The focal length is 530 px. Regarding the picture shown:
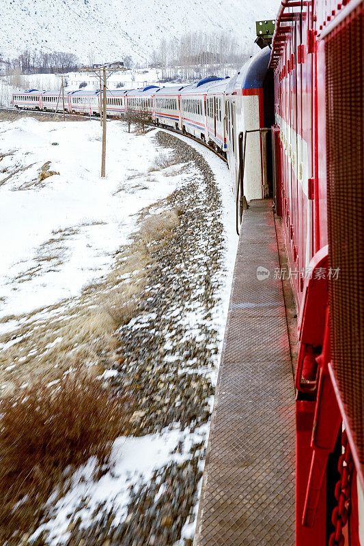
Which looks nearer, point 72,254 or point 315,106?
point 315,106

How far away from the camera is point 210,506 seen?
9.43ft

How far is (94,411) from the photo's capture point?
556 centimetres

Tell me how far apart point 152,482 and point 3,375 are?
169 inches

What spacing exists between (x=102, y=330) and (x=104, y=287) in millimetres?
3083

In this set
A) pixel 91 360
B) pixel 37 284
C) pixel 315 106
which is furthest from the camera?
pixel 37 284

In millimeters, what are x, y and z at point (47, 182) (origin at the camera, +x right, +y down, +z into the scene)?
(-7350, -4943, 28922)

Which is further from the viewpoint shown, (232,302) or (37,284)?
(37,284)

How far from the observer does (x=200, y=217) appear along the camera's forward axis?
46.0 feet

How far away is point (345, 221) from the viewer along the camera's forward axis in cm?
111

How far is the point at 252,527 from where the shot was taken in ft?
9.02

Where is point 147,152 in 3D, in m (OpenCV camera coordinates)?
(-2.37, -8.36, 36.72)

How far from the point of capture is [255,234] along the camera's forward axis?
27.2 feet

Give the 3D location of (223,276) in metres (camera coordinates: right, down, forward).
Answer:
(0.73, 0.05, 9.30)

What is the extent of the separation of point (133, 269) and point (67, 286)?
167 cm

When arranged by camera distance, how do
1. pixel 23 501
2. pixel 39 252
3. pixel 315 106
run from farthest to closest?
1. pixel 39 252
2. pixel 23 501
3. pixel 315 106

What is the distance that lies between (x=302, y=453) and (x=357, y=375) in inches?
45.7

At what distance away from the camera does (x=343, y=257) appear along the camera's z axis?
113cm

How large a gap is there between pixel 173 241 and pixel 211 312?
5.42 metres

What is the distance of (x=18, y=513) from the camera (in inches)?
170

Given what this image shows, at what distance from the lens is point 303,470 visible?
2.09 metres

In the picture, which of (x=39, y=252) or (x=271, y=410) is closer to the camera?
(x=271, y=410)

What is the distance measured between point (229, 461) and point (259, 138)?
24.3 feet
